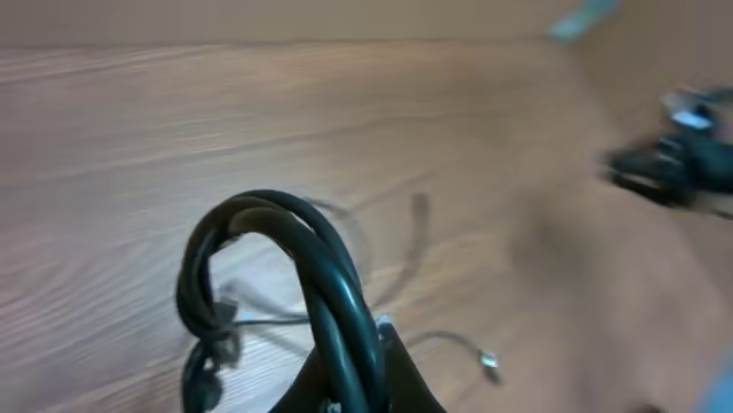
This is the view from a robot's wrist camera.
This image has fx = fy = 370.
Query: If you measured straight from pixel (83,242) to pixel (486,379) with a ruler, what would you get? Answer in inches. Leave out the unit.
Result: 19.7
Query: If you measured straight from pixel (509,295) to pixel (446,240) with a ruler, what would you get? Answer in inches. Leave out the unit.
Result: 5.2
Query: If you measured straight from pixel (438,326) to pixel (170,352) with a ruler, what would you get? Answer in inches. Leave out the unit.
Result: 12.5
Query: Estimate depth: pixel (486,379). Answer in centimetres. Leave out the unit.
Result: 49.7
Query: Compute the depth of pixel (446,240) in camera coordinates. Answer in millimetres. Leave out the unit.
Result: 557
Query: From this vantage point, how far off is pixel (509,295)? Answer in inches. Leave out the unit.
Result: 22.4
